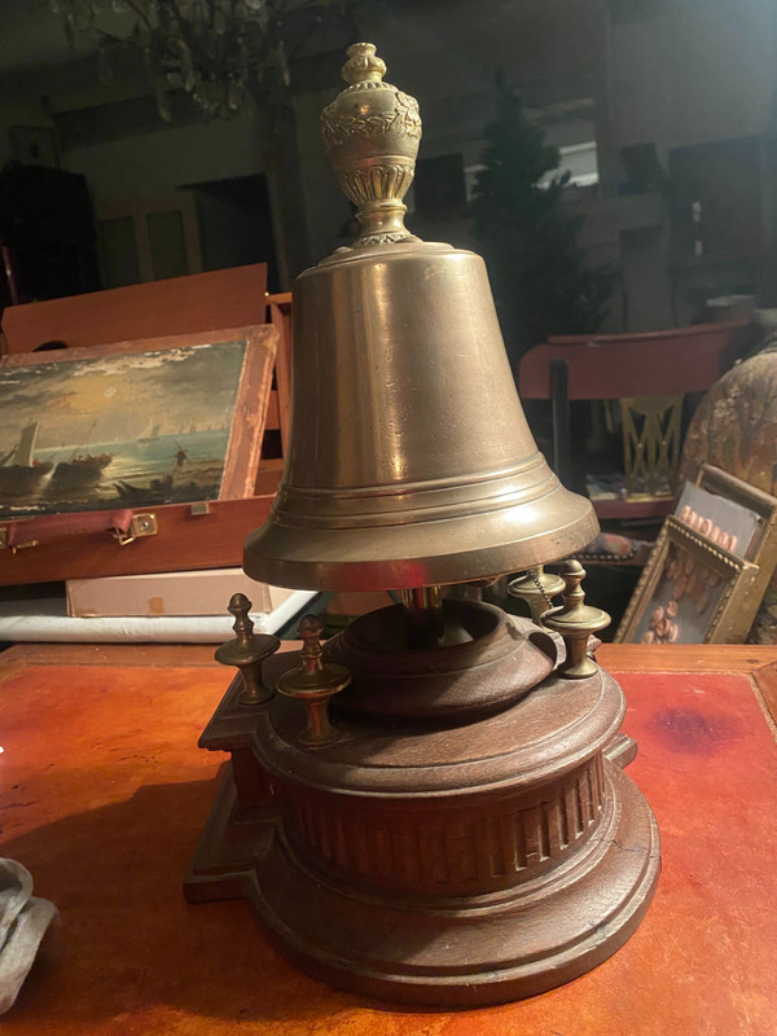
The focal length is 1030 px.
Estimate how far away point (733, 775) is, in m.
0.718
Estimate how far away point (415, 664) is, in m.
0.590
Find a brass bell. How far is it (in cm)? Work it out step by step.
Location: (403, 398)
Edge pixels: (360, 44), (426, 584)
Size in the image = √((426 - 360)² + (584 - 44)²) = 544 px
Real size ≈ 29.8 cm
Distance from the camera = focal length × real size / size in the image = 1030 × 29.8 / 544 = 56.4 cm
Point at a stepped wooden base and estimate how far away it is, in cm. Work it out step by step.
Location: (434, 843)
Edge pixels: (201, 843), (655, 843)
Size in the image = 655 - 201 = 454 px
Real size ≈ 25.3 cm
Distance from the camera = focal length × real size / size in the image = 1030 × 25.3 / 454 = 57.4 cm
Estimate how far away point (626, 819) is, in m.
0.641
